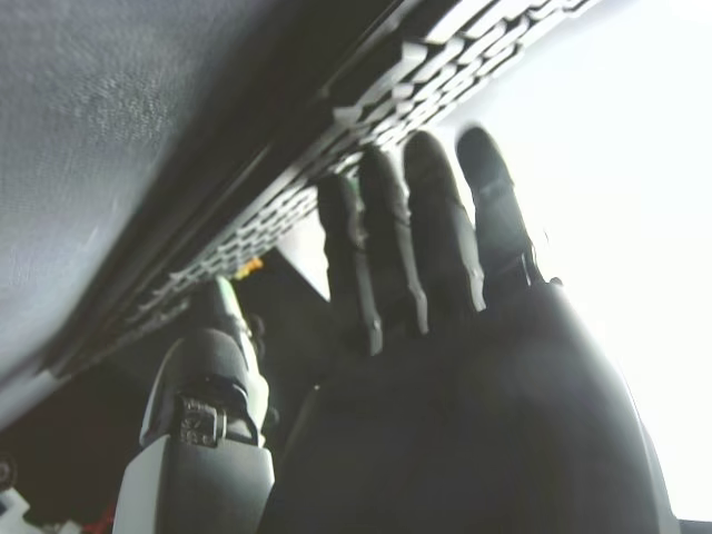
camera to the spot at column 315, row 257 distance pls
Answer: 61.2 cm.
